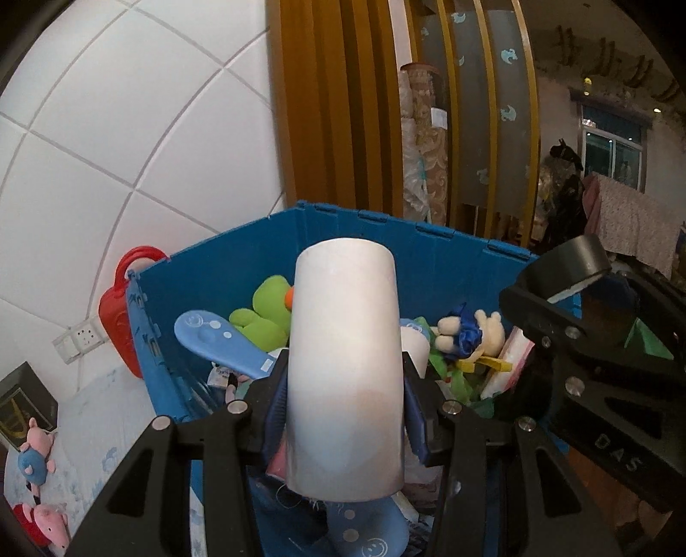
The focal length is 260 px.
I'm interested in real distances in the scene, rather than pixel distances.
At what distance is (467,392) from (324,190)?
2.243 ft

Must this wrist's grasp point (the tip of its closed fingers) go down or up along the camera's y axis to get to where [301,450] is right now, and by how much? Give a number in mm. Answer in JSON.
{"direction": "down", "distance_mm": 20}

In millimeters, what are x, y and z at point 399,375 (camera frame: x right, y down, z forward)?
(21, 31, 91)

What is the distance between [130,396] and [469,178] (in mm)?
1609

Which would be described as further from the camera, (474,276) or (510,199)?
(510,199)

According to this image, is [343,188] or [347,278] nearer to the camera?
[347,278]

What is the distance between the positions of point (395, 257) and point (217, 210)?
51.8 cm

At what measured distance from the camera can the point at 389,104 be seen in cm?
75.6

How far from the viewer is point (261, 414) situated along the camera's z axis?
7.3cm

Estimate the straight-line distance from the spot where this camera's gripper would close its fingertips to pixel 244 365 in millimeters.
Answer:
107

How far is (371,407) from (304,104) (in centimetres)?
77.0

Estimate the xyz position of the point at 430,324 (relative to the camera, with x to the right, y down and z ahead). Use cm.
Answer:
(15.0, 5.8, 42.7)

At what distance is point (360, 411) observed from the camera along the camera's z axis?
0.078m

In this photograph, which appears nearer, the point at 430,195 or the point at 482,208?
the point at 430,195

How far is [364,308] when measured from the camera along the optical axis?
9.3cm

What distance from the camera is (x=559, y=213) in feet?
7.995

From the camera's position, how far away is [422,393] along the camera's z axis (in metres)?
0.084

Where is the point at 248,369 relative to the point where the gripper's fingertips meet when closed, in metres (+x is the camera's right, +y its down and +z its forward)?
(-0.075, 0.029, 0.065)

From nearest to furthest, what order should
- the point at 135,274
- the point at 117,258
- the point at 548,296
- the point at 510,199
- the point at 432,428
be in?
the point at 432,428, the point at 548,296, the point at 135,274, the point at 117,258, the point at 510,199

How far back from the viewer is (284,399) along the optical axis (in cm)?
8.9

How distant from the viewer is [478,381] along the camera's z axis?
26.9 centimetres

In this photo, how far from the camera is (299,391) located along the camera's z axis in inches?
3.37

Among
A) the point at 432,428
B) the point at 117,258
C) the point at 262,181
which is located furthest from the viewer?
the point at 262,181

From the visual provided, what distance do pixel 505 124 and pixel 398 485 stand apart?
140.0cm

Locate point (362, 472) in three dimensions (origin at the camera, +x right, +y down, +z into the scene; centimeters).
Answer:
(0.7, 5.9, 7.0)

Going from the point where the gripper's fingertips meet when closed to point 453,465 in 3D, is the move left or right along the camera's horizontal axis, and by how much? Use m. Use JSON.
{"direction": "right", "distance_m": 0.028}

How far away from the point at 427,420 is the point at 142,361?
247 millimetres
